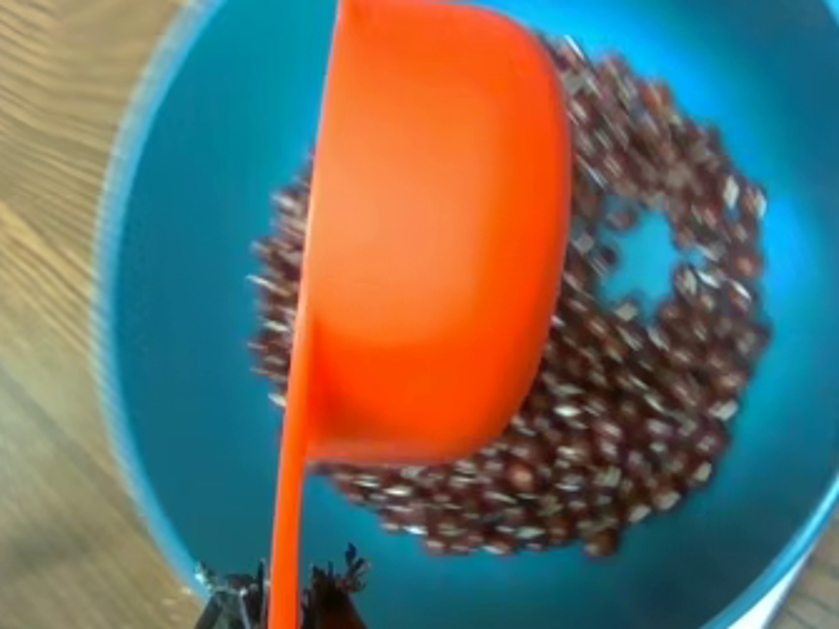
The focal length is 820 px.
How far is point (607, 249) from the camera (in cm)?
18.9
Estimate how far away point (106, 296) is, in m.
0.20
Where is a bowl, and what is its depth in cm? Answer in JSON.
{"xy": [810, 527], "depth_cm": 11.1}
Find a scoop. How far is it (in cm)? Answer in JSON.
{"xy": [434, 226], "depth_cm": 9.5}
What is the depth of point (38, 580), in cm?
37.3
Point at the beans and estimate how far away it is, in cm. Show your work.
Location: (659, 352)
Edges: (478, 552), (701, 126)
Size in the image = sqrt((701 - 478)^2 + (552 - 126)^2) = 481 px
Actual size ≈ 11.1 cm
Depth = focal length * actual size / size in the image = 820 * 11.1 / 481 = 18.9 cm
